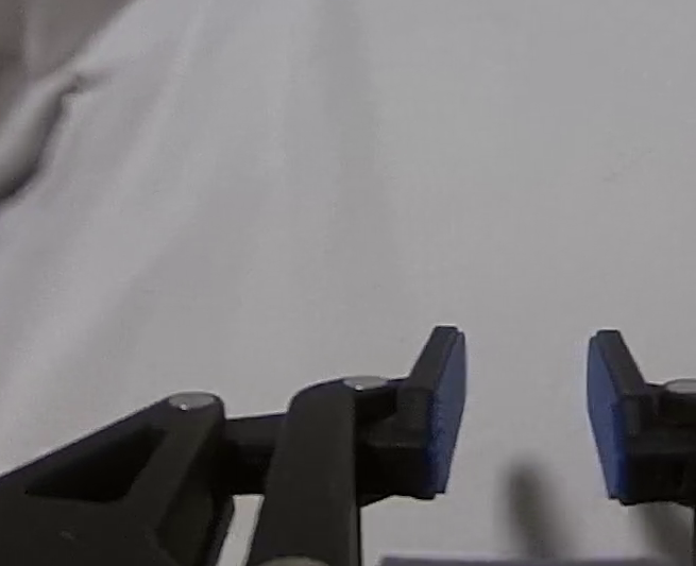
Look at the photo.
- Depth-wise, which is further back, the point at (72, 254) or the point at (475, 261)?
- the point at (72, 254)
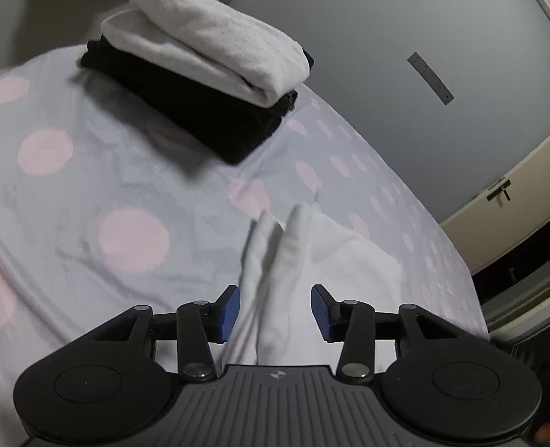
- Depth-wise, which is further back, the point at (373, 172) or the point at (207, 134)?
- the point at (373, 172)
